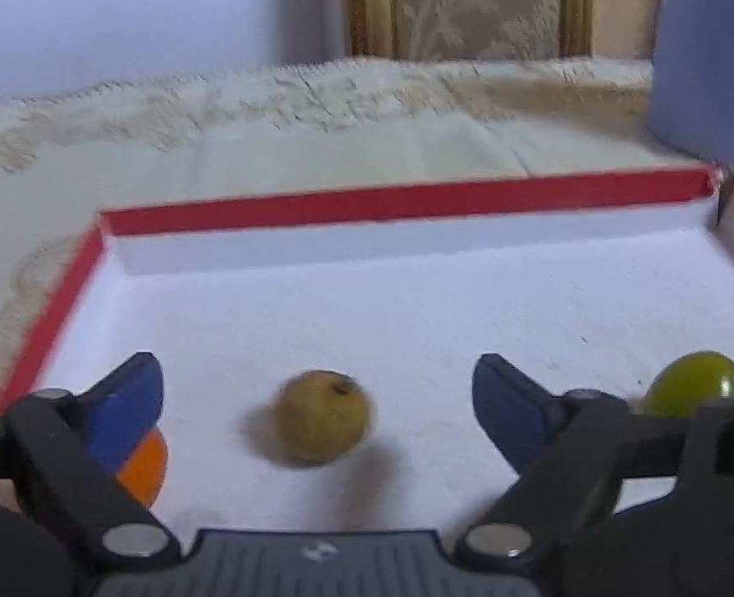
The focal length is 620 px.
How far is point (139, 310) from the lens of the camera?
0.826ft

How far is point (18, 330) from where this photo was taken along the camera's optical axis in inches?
9.57

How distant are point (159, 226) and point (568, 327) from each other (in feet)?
0.59

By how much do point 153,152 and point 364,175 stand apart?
0.15m

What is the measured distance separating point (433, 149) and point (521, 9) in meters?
0.57

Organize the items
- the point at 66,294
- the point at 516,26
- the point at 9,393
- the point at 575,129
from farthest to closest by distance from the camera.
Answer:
the point at 516,26 → the point at 575,129 → the point at 66,294 → the point at 9,393

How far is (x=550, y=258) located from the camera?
27.3 centimetres

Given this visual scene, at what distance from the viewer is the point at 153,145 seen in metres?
0.41

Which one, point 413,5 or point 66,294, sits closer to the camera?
point 66,294

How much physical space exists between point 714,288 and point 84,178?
370 mm

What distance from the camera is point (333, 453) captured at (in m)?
0.18

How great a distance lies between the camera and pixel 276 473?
18.5cm

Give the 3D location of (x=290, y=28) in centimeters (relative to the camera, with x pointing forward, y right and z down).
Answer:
(82.1, -10.7, -38.4)

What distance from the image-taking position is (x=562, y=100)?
1.555 feet

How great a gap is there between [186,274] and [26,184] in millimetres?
186

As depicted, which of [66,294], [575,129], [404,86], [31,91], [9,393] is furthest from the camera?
[31,91]

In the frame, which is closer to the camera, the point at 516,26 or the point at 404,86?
the point at 404,86

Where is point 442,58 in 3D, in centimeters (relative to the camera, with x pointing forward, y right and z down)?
(82.7, 11.0, -33.6)

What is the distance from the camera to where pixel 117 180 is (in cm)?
36.6

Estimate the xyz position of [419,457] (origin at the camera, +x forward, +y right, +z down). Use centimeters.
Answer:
(19.0, 1.7, 5.0)

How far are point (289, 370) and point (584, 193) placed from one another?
15.8 cm

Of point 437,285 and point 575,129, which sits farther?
point 575,129

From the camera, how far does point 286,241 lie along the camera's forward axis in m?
0.27
